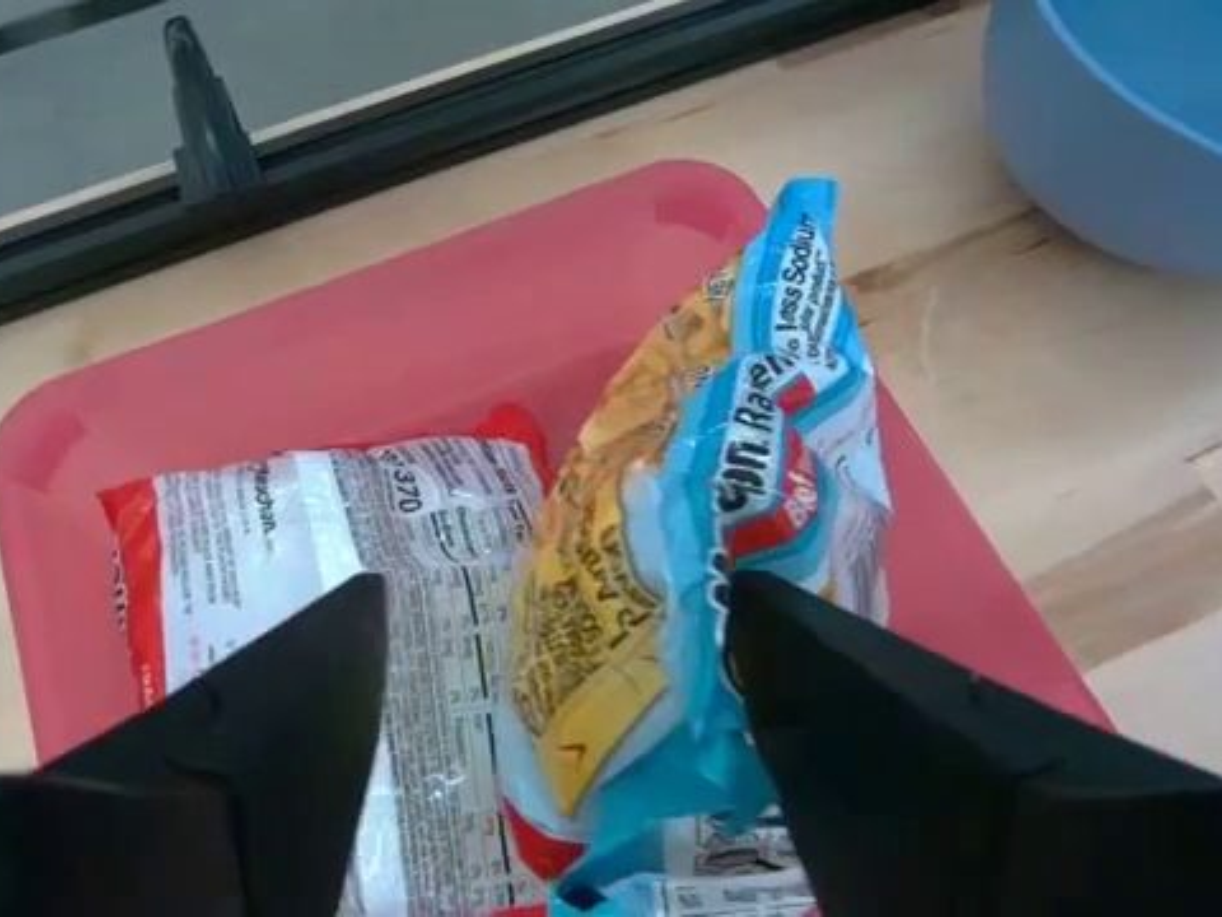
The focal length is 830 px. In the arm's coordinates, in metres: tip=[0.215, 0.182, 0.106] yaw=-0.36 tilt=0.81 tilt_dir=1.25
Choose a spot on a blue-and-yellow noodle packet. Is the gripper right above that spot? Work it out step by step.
Blue-and-yellow noodle packet: at (709, 546)
Spot straight below the gripper: (571, 625)
Offset right in the image: about 0.016 m
Offset up in the image: about 0.005 m
Image right, in the arm's axes = (cos(yaw), sin(yaw)) = (cos(-0.36), sin(-0.36)) = (0.936, -0.352)
Image up, in the arm's axes = (-sin(yaw), cos(yaw)) = (0.352, 0.936)
Move = offset right * image right + offset up * image up = 0.016 * (0.936, -0.352) + 0.005 * (0.352, 0.936) = (0.017, -0.001) m
New position = tip + move = (0.215, 0.182) + (0.017, -0.001) = (0.232, 0.181) m
Length of the move = sqrt(0.017^2 + (-0.001)^2) = 0.017 m
Lined up (within 0.02 m)? 0.017 < 0.02, so yes
